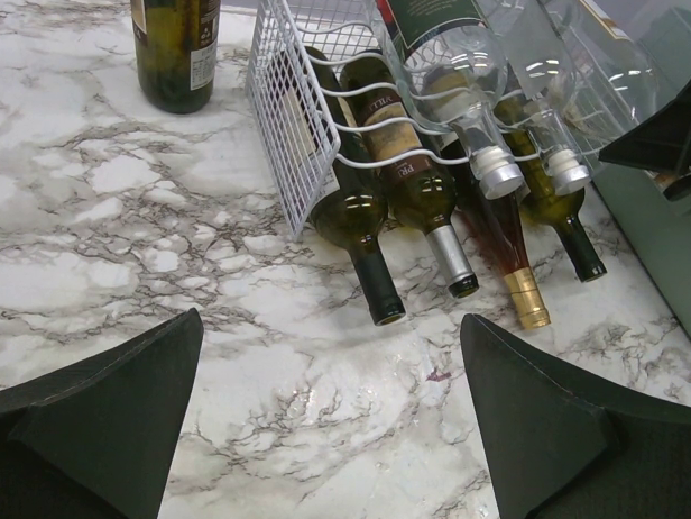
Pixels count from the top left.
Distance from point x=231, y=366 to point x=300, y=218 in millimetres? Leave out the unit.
143
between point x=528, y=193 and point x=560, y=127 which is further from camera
point x=528, y=193
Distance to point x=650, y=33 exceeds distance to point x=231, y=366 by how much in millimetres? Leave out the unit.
193
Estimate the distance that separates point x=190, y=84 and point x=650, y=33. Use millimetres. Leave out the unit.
567
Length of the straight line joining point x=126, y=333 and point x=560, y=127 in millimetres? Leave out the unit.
421
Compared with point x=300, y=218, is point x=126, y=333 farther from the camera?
No
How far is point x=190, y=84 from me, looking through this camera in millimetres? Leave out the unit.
432
